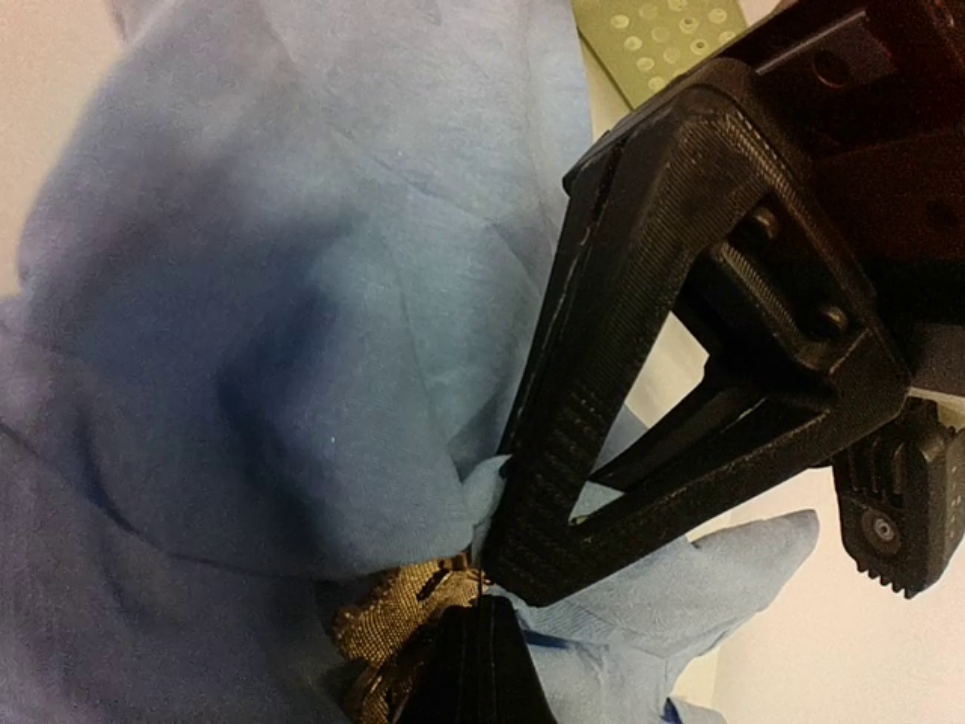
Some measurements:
To line up on the cloth at (293, 227), the camera view shows the gripper should go up.
The horizontal offset in the image from the tool tip to the cloth at (293, 227) is 0.03 m to the left.
In the gripper's forward direction, the gap from the tips to the cloth at (293, 227) measures 0.03 m.
